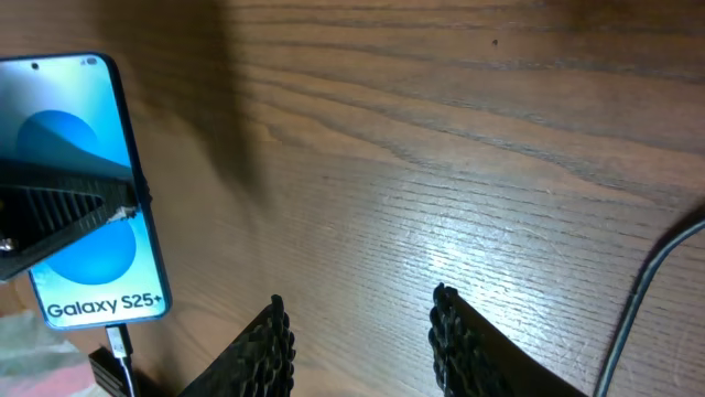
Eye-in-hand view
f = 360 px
Give me the depth of the surface at (506, 39). In centimeters, please.
Around 15.8 cm

The surface at (24, 294) — depth? In centimeters, please.
Around 75.5 cm

Can you tell how far the surface at (650, 277) is from the camera? In centimeters, please.
Around 15.6 cm

Looking at this photo, would you say the surface at (325, 250) is nearer to the camera than the surface at (190, 302)? (Y/N)
Y

i need the depth for the surface at (693, 122)
In centimeters, please.
Around 13.4 cm

How far does the camera sit from the surface at (221, 366)? In centimeters, please.
Around 6.7 cm

